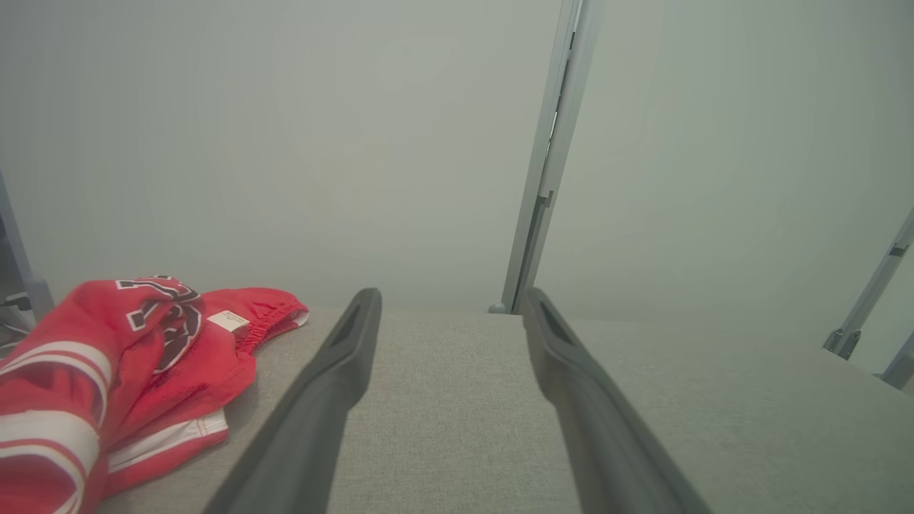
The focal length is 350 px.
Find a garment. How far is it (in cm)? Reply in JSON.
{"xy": [125, 372], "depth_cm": 20.6}
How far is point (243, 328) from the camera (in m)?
0.330
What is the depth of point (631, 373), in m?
0.383
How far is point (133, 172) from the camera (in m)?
0.569
